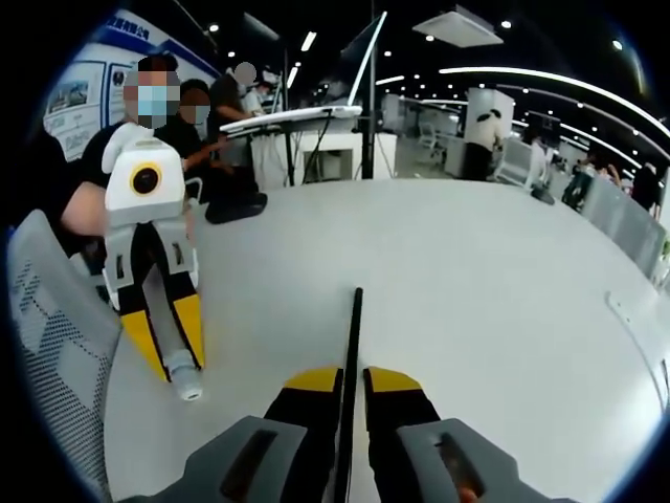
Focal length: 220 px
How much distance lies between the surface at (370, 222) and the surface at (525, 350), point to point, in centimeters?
about 22.6 cm
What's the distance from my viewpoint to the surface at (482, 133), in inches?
about 89.5 in
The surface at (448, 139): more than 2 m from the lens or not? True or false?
true
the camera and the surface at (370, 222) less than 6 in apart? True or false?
false
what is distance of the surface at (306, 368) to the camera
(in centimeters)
about 12.5 cm
